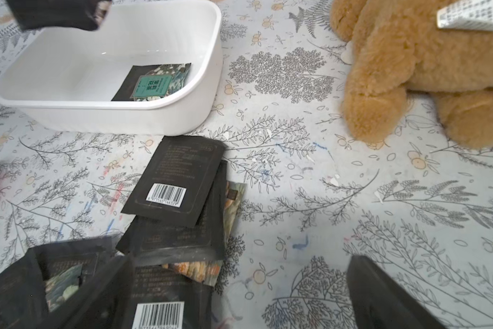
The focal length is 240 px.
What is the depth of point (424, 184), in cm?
20.2
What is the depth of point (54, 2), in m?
0.187
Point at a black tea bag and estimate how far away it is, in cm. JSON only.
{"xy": [158, 243], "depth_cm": 19.4}
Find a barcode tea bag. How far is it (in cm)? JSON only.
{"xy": [170, 191], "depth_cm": 21.6}
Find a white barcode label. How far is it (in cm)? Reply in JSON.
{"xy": [156, 317], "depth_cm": 17.0}
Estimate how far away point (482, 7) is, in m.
0.134
